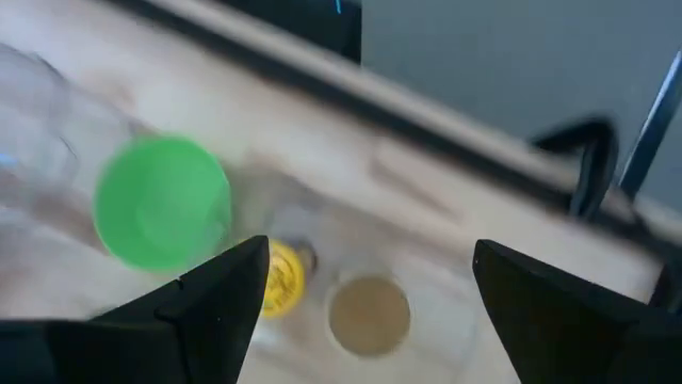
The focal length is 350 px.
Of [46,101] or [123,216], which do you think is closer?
[123,216]

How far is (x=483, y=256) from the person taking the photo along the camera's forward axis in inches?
3.86

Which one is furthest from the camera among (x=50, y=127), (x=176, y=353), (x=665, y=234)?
(x=50, y=127)

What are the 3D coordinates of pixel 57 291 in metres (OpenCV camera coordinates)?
(-0.279, 0.095, 0.336)

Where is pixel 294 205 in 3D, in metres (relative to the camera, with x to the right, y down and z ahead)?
(-0.046, 0.010, 0.340)

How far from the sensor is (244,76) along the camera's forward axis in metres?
0.350

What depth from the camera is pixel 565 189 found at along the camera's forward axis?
0.322 m

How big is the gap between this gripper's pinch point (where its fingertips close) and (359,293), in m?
0.237

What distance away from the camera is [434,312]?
0.331 meters

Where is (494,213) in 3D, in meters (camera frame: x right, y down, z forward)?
(0.150, 0.019, 0.337)

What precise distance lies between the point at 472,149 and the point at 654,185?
0.180 metres

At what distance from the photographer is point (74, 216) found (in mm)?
342

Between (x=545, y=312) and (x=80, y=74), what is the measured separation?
444 mm

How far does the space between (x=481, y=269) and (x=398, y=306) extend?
9.72 inches

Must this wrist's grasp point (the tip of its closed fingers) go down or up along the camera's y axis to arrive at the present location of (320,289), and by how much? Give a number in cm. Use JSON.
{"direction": "down", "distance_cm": 7.3}

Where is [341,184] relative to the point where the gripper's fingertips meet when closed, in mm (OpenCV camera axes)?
(-11, -29, 232)

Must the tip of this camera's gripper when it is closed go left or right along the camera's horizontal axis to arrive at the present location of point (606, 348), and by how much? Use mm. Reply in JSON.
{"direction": "right", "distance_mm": 35}

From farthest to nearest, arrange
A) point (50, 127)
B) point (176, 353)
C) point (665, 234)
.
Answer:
point (50, 127)
point (665, 234)
point (176, 353)

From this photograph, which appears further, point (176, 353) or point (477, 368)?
point (477, 368)

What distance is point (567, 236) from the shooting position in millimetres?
335

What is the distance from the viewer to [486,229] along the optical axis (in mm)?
336

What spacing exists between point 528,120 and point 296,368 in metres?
0.347

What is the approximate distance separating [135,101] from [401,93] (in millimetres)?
268

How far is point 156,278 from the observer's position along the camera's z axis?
0.336m

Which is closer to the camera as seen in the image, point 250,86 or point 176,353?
point 176,353

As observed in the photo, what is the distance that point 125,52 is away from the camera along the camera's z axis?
1.159 feet

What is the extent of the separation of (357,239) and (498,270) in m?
0.249
